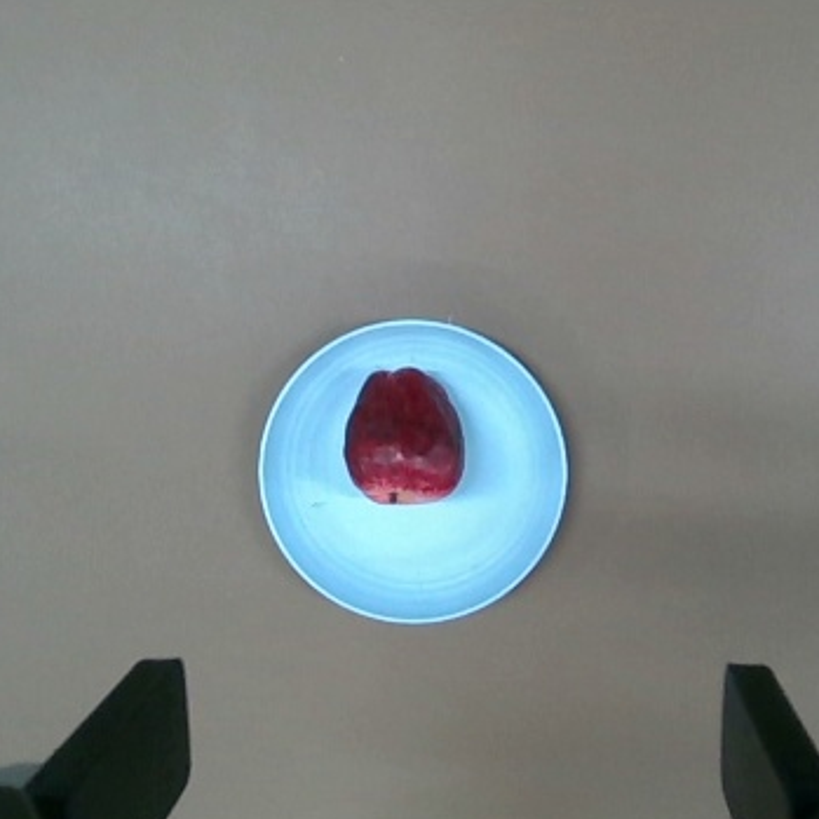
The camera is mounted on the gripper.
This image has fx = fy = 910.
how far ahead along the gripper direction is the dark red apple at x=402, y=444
Roughly 372 mm.

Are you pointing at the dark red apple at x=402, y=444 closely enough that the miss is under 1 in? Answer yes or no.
No.

